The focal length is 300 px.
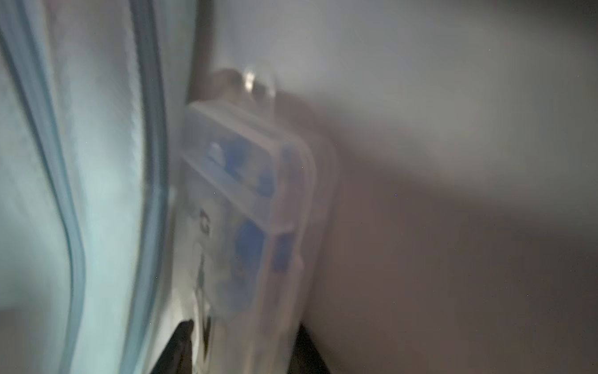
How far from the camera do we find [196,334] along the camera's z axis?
3.56 inches

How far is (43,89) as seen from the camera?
0.059 metres

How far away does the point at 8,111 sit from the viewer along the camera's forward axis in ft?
0.196

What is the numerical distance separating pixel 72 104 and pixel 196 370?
0.081 m

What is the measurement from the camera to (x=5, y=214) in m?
0.072

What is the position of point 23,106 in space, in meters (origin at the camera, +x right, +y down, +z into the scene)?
(-0.066, -0.018, 0.060)

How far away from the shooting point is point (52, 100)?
0.061m

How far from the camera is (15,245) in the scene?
3.05 inches

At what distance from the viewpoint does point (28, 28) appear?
0.053m

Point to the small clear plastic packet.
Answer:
(244,214)

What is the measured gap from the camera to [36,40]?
0.055 meters

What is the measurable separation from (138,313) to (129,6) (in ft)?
0.305

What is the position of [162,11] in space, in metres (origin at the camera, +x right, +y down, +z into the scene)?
(-0.034, -0.041, 0.067)
